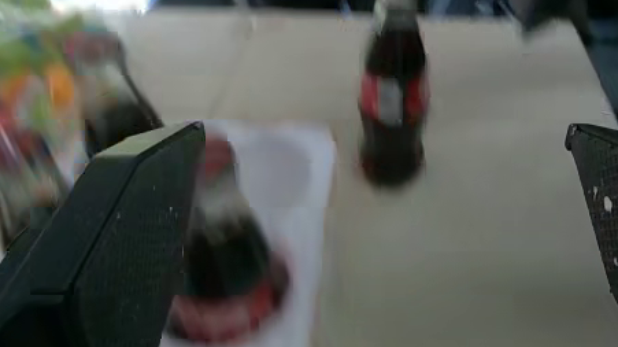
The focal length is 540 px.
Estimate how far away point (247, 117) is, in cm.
56.4
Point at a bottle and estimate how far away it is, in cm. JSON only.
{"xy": [393, 103], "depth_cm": 41.3}
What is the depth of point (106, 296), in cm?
6.3
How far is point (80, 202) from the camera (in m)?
0.069
